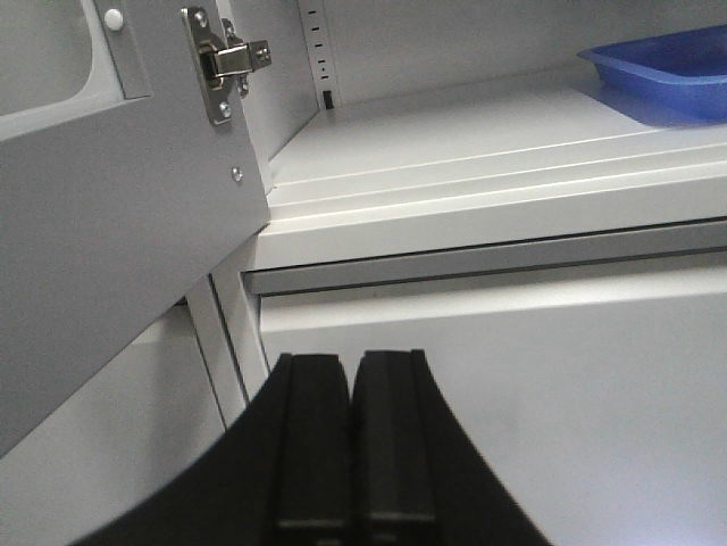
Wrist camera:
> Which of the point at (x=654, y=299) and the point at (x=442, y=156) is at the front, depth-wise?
point at (x=654, y=299)
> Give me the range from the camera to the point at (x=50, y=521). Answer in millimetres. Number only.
475
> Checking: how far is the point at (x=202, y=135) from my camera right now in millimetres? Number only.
292
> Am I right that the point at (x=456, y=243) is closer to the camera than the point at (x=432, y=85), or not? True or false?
true
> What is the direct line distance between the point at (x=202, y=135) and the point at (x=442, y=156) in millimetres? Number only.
195
